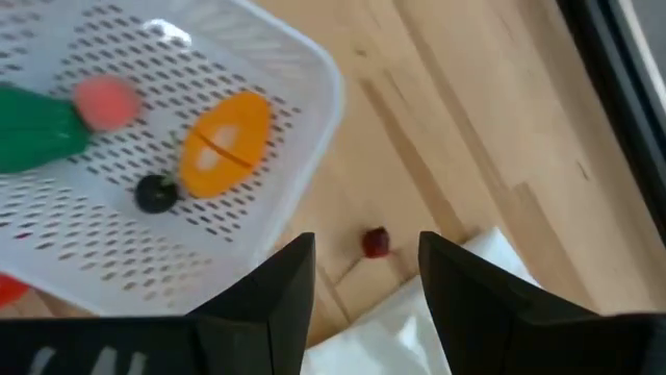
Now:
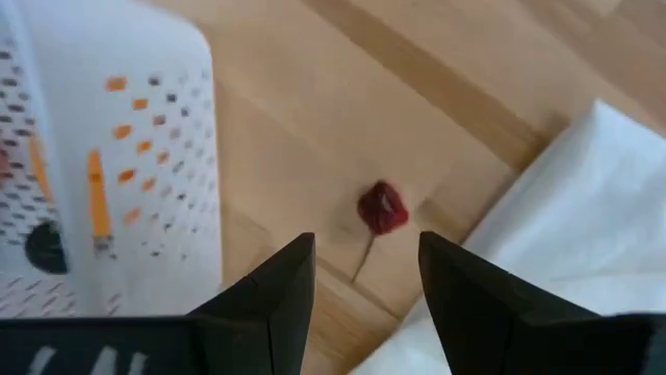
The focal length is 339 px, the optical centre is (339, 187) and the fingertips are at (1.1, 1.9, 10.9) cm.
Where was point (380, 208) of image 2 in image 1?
[378, 241]
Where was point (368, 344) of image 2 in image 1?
[322, 335]
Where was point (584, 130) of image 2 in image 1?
[487, 239]
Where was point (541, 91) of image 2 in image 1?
[473, 211]
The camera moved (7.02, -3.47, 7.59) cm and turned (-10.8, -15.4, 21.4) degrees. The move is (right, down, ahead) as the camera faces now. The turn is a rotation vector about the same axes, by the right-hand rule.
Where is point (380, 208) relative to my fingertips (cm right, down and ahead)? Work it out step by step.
Match in image 1: (378, 241)
Lens distortion: small
Without the rotation = (378, 241) rotated by (10.8, 15.4, -21.4) degrees = (480, 142)
Shift in x = 480 - 380 = 100 px
Pixels from centre = 480 - 339 = 141 px
Depth = (focal length × move right - pixels from centre × move ahead) / shift = (339 × 7.02 - 141 × 7.59) / 100 = (2379.78 - 1070.19) / 100 = 1309.59 / 100 = 13.1 cm
Right of the camera = (x - centre x) × depth / focal length = (380 - 339) × 13.1 / 339 = 1.6 cm
Down from the camera = (y - centre y) × depth / focal length = (208 - 187) × 13.1 / 339 = 0.8 cm
From the fingertips = (right, down, depth) - fingertips = (1.6, 0.8, 13.1) - (1.1, 1.9, 10.9) = (0.5, -1.1, 2.2) cm
Between the fingers? no
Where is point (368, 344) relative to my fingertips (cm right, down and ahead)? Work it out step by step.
Match in image 1: (322, 335)
Lens distortion: small
Without the rotation = (322, 335) rotated by (10.8, 15.4, -21.4) degrees = (454, 249)
Shift in y = 249 - 344 = -95 px
Pixels from centre = 249 - 187 = 62 px
Depth = (focal length × move down - pixels from centre × move ahead) / shift = (339 × (-3.47) - 62 × 7.59) / (-95) = (-1176.33 - 470.58) / (-95) = -1646.91 / (-95) = 17.3 cm
Right of the camera = (x - centre x) × depth / focal length = (368 - 339) × 17.3 / 339 = 1.5 cm
Down from the camera = (y - centre y) × depth / focal length = (344 - 187) × 17.3 / 339 = 8.0 cm
From the fingertips = (right, down, depth) - fingertips = (1.5, 8.0, 17.3) - (1.1, 1.9, 10.9) = (0.4, 6.1, 6.4) cm
Between the fingers? no
